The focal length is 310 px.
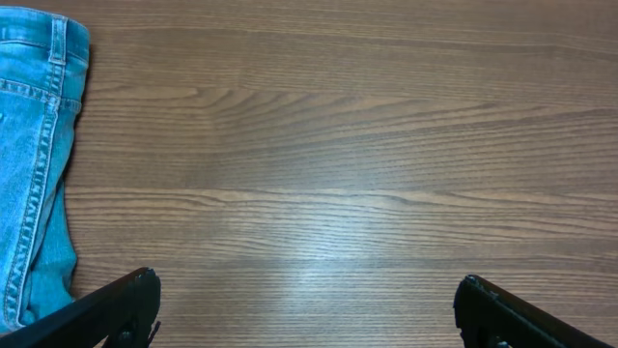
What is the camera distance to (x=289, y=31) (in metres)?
0.404

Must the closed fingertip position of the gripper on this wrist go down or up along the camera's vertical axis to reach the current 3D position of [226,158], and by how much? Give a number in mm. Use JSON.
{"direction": "up", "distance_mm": 52}

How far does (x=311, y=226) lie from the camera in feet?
1.059

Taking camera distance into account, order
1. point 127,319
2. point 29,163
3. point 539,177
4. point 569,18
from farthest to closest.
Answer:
point 569,18 → point 539,177 → point 29,163 → point 127,319

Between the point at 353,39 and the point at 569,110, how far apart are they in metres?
0.300

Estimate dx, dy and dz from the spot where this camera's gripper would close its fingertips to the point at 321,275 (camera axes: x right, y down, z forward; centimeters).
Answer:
(1.2, 6.5, 21.3)

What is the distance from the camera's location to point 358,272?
1.027ft

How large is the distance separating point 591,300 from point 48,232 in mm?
544

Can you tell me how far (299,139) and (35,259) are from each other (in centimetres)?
27.1

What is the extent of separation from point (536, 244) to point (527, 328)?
34.6 cm

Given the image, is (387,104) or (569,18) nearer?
(387,104)

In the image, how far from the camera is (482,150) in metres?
0.376

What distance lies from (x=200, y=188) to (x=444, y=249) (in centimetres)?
26.3

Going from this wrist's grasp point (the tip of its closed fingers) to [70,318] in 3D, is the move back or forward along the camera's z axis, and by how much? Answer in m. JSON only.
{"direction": "back", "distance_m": 0.033}

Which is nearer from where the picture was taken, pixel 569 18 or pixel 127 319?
pixel 127 319

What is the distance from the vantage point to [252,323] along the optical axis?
287mm

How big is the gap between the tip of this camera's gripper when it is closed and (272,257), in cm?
22.2

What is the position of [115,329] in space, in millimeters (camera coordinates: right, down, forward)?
(-47, 37, 75)

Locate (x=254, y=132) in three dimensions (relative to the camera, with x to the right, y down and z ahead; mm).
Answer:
(-62, -47, 351)

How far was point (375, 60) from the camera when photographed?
0.403m

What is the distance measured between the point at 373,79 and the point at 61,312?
38.3cm

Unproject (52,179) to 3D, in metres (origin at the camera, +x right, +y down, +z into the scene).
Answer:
(-0.239, 0.004, 0.288)

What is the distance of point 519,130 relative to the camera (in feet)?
1.282

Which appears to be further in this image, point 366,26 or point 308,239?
point 366,26

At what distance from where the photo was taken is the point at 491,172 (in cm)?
36.7

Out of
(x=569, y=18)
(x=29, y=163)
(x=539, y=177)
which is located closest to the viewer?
(x=29, y=163)

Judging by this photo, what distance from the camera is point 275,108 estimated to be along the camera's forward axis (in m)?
0.364
